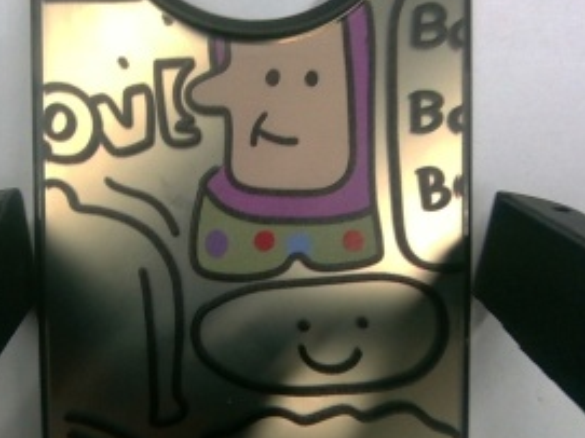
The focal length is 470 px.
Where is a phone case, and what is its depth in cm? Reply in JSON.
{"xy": [253, 158], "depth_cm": 8.5}
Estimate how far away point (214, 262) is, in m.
0.085
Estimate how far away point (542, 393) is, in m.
0.101
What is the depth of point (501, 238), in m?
0.080
